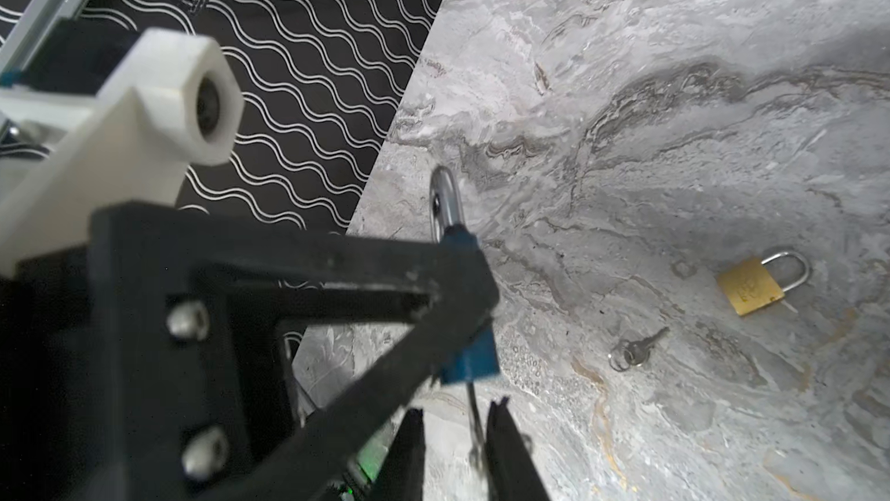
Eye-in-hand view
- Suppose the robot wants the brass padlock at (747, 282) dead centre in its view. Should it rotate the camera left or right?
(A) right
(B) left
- (A)
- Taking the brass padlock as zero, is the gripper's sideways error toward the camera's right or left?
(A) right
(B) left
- (B)
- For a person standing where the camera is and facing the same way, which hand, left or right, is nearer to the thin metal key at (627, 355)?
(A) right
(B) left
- (A)
